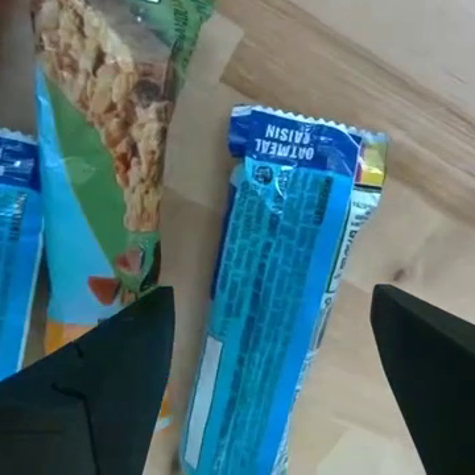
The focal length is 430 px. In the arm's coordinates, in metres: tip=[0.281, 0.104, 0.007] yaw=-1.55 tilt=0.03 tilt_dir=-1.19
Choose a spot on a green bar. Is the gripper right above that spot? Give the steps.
Green bar: pixel (93, 145)
Spot straight below the gripper: (283, 306)
Offset right in the image ≈ -0.040 m
Offset up in the image ≈ 0.042 m
Image right, in the arm's axes = (cos(yaw), sin(yaw)) = (cos(-1.55), sin(-1.55)) = (0.021, -1.000)
Image up, in the arm's axes = (-sin(yaw), cos(yaw)) = (1.000, 0.021)
Move = offset right × image right + offset up × image up = -0.040 × (0.021, -1.000) + 0.042 × (1.000, 0.021) = (0.041, 0.041) m
Target = tip + move = (0.281, 0.104) + (0.041, 0.041) = (0.322, 0.145) m
Distance to move = √(0.041² + 0.041²) = 0.058 m
Lined up (within 0.02 m)? 0.058 ≥ 0.02, so no
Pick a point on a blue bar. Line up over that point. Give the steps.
Blue bar: pixel (277, 251)
Spot straight below the gripper: (283, 306)
Offset right in the image ≈ -0.002 m
Offset up in the image ≈ 0.016 m
Image right, in the arm's axes = (cos(yaw), sin(yaw)) = (cos(-1.55), sin(-1.55)) = (0.021, -1.000)
Image up, in the arm's axes = (-sin(yaw), cos(yaw)) = (1.000, 0.021)
Move = offset right × image right + offset up × image up = -0.002 × (0.021, -1.000) + 0.016 × (1.000, 0.021) = (0.016, 0.002) m
Target = tip + move = (0.281, 0.104) + (0.016, 0.002) = (0.297, 0.106) m
Distance to move = √(0.016² + 0.002²) = 0.016 m
Lined up to begin with (within 0.02 m)? 0.016 < 0.02, so yes
